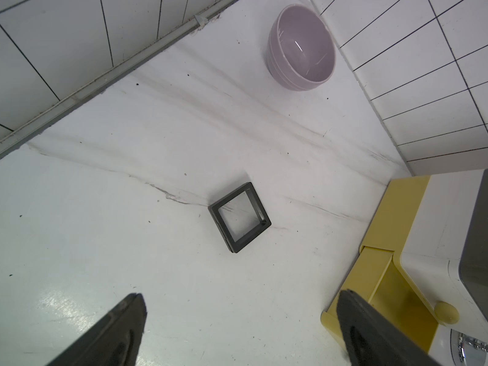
In the gripper's forward direction, the gap from the tips to the yellow knob seen at (446, 311) measures 13.9 cm.
The sideways and vertical offset from the gripper's axis to the yellow knob seen at (446, 311) is 33.2 cm to the right and 22.6 cm down.
